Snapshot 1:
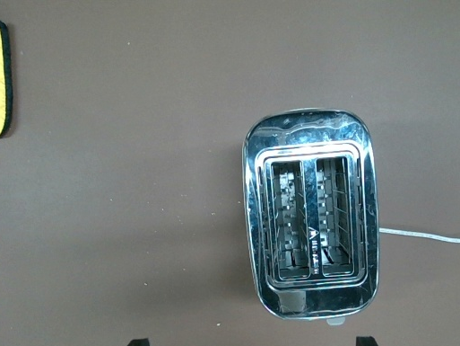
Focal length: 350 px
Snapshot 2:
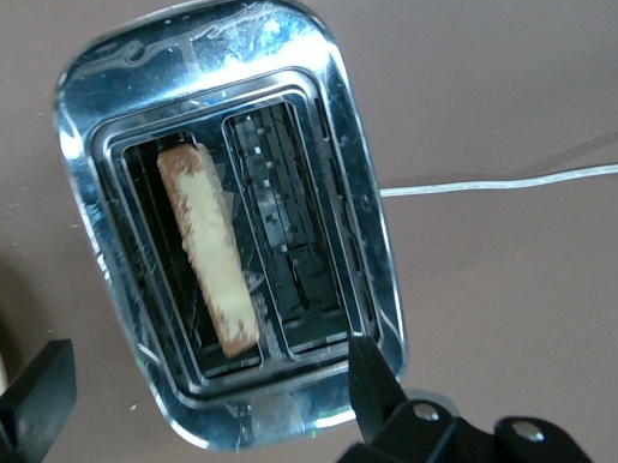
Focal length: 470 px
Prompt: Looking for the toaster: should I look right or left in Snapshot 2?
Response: Left.

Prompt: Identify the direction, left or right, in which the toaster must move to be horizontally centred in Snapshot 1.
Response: Left.

